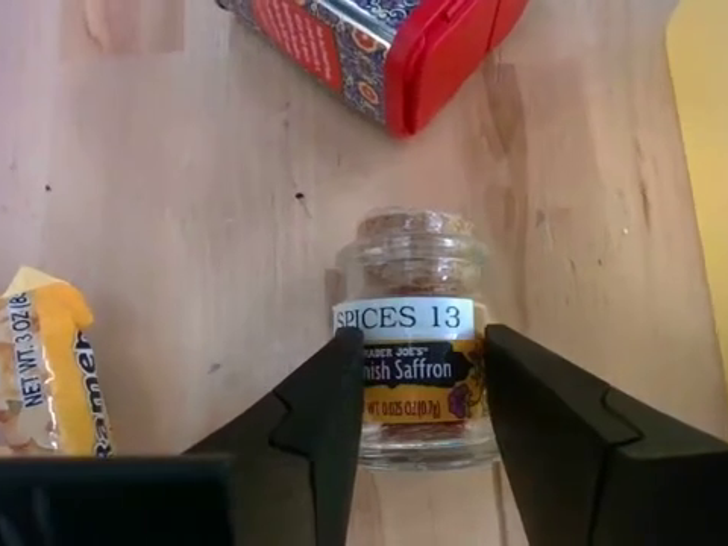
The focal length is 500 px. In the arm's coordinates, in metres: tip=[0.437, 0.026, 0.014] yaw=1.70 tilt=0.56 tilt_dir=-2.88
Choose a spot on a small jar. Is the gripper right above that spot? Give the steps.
Small jar: at (411, 263)
Spot straight below the gripper: (433, 353)
Error right in the picture ~ -0.004 m
Error up in the picture ~ 0.019 m
Picture right, in the arm's axes = (cos(yaw), sin(yaw)) = (cos(1.70), sin(1.70)) = (-0.129, 0.992)
Picture up, in the arm's axes = (-sin(yaw), cos(yaw)) = (-0.992, -0.129)
Move = error right * picture right + error up * picture up = -0.004 * (-0.129, 0.992) + 0.019 * (-0.992, -0.129) = (-0.018, -0.006) m
Goal = tip + move = (0.437, 0.026) + (-0.018, -0.006) = (0.419, 0.020) m
Length of the move = sqrt((-0.018)**2 + (-0.006)**2) = 0.019 m
Lined up (within 0.02 m)? 0.019 < 0.02, so yes
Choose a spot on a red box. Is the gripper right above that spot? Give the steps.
Red box: at (395, 52)
Spot straight below the gripper: (433, 353)
Error right in the picture ~ -0.008 m
Error up in the picture ~ 0.065 m
Picture right, in the arm's axes = (cos(yaw), sin(yaw)) = (cos(1.70), sin(1.70)) = (-0.129, 0.992)
Picture up, in the arm's axes = (-sin(yaw), cos(yaw)) = (-0.992, -0.129)
Move = error right * picture right + error up * picture up = -0.008 * (-0.129, 0.992) + 0.065 * (-0.992, -0.129) = (-0.063, -0.016) m
Goal = tip + move = (0.437, 0.026) + (-0.063, -0.016) = (0.374, 0.010) m
Length of the move = sqrt((-0.063)**2 + (-0.016)**2) = 0.065 m
Lined up (within 0.02 m)? 0.065 >= 0.02, so no
